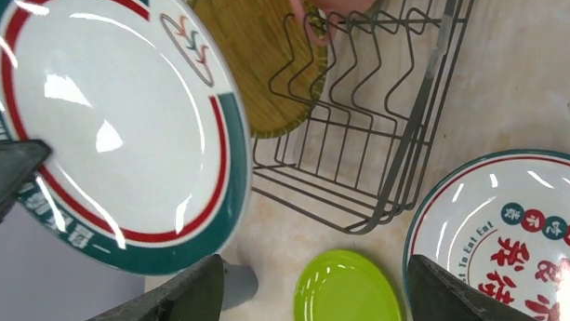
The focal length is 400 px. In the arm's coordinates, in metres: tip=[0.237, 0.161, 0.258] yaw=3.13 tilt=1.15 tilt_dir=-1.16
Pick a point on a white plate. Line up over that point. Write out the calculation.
White plate: at (536, 226)
Spot straight below the gripper: (520, 257)
Error right in the image ≈ 0.013 m
Error up in the image ≈ 0.024 m
Image right, in the arm's axes = (cos(yaw), sin(yaw)) = (cos(3.13), sin(3.13)) = (-1.000, 0.012)
Image up, in the arm's axes = (-sin(yaw), cos(yaw)) = (-0.012, -1.000)
Move = error right × image right + error up × image up = 0.013 × (-1.000, 0.012) + 0.024 × (-0.012, -1.000) = (-0.013, -0.024) m
Target = tip + move = (0.237, 0.161) + (-0.013, -0.024) = (0.224, 0.137) m
Distance to move = √((-0.013)² + (-0.024)²) = 0.027 m
Already lined up (within 0.02 m)? 0.027 ≥ 0.02, so no
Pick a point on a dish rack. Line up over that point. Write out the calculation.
Dish rack: at (338, 170)
Spot straight below the gripper: (520, 257)
Error right in the image ≈ -0.193 m
Error up in the image ≈ 0.097 m
Image right, in the arm's axes = (cos(yaw), sin(yaw)) = (cos(3.13), sin(3.13)) = (-1.000, 0.012)
Image up, in the arm's axes = (-sin(yaw), cos(yaw)) = (-0.012, -1.000)
Move = error right × image right + error up × image up = -0.193 × (-1.000, 0.012) + 0.097 × (-0.012, -1.000) = (0.192, -0.099) m
Target = tip + move = (0.237, 0.161) + (0.192, -0.099) = (0.429, 0.062) m
Distance to move = √(0.192² + (-0.099)²) = 0.216 m
Already lined up (within 0.02 m)? 0.216 ≥ 0.02, so no
